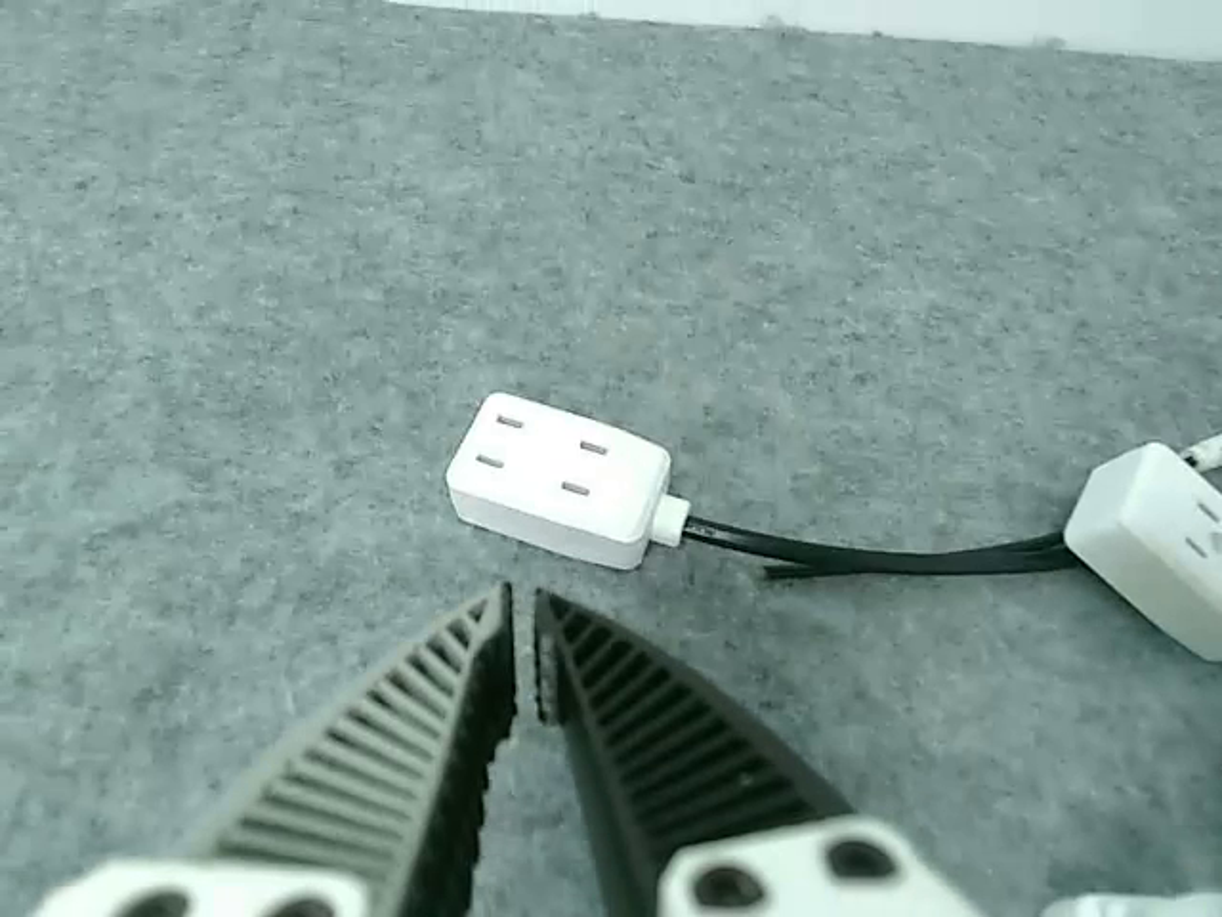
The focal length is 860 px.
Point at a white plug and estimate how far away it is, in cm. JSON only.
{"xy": [562, 482], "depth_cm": 20.2}
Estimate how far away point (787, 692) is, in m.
0.198
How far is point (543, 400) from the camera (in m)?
0.242
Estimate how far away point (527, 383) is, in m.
0.245
